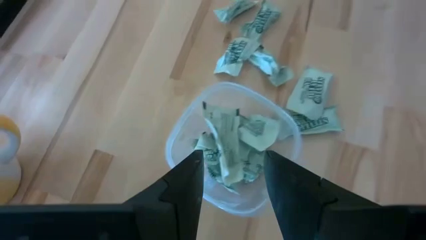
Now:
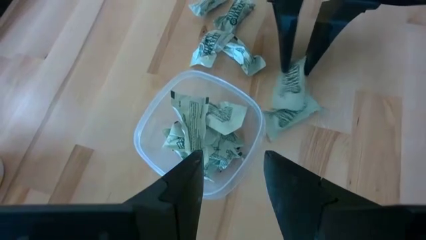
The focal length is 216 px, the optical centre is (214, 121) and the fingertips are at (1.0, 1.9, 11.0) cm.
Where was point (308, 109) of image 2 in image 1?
[333, 122]
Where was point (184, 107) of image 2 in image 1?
[215, 118]
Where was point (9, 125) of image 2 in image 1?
[26, 126]
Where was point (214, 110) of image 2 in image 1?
[246, 123]
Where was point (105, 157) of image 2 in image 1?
[126, 164]
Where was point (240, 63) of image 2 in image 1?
[267, 72]
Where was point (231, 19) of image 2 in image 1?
[258, 27]
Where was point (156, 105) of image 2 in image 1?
[188, 116]
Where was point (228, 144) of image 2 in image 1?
[258, 158]
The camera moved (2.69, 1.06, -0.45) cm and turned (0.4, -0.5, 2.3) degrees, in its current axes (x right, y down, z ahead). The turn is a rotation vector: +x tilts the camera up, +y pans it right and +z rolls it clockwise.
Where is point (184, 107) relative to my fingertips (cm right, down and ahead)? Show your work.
Match in image 1: (215, 118)
Lens distortion: small
With the camera's turn undone = (215, 118) rotated by (-0.4, 0.5, -2.3) degrees = (217, 119)
Disparity in x = 217 − 184 = 33 px
Pixels from centre = 217 − 214 = 3 px
Depth = (focal length × move right − pixels from centre × move ahead) ÷ disparity = (216 × 2.69 − 3 × (-0.45)) ÷ 33 = (581.04 − (-1.35)) ÷ 33 = 582.39 ÷ 33 = 17.6 cm
Right of the camera = (x − centre x) × depth ÷ focal length = (184 − 214) × 17.6 ÷ 216 = -2.4 cm
Down from the camera = (y − centre y) × depth ÷ focal length = (107 − 121) × 17.6 ÷ 216 = -1.1 cm
Offset = (right, down, depth) − fingertips = (-2.4, -1.1, 17.6) − (1.0, 1.9, 11.0) = (-3.4, -3.0, 6.6) cm
If I closed now, would that point be between the fingertips? no
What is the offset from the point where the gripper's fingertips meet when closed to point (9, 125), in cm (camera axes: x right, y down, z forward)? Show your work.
Match in image 1: (26, 126)
Lens distortion: small
With the camera's turn undone = (26, 126) rotated by (-0.4, 0.5, -2.3) degrees = (30, 135)
Disparity in x = 30 − 9 = 21 px
Pixels from centre = 30 − 214 = -184 px
Depth = (focal length × move right − pixels from centre × move ahead) ÷ disparity = (216 × 2.69 − (-184) × (-0.45)) ÷ 21 = (581.04 − 82.8) ÷ 21 = 498.24 ÷ 21 = 23.7 cm
Right of the camera ≈ -22.8 cm
Down from the camera ≈ 0.4 cm
Offset = (right, down, depth) − fingertips = (-22.8, 0.4, 23.7) − (1.0, 1.9, 11.0) = (-23.8, -1.5, 12.7) cm
If I closed now, would that point be between the fingertips? no
